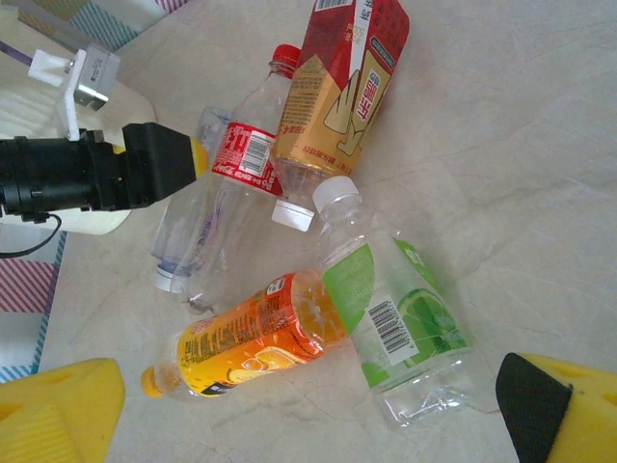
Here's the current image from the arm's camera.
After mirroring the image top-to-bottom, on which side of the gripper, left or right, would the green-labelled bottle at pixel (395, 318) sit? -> right
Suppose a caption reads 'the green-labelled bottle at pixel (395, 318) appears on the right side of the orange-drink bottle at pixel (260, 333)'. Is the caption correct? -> yes
